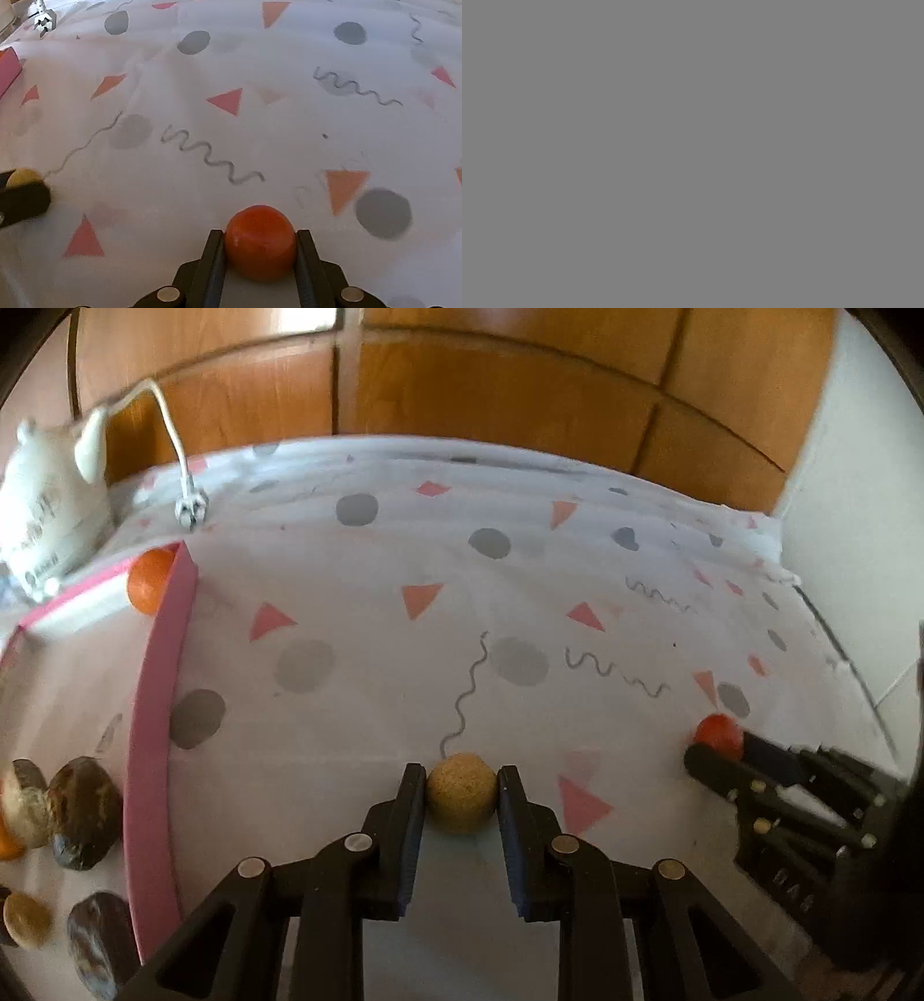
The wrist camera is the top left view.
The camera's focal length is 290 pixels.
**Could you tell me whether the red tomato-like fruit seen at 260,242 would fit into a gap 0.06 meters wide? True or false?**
true

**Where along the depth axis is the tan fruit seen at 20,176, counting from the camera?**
I'd say 12.4 centimeters.

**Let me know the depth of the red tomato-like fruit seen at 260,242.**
I'd estimate 10.4 centimeters.

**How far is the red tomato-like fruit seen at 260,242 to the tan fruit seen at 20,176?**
Looks like 13.7 centimeters.

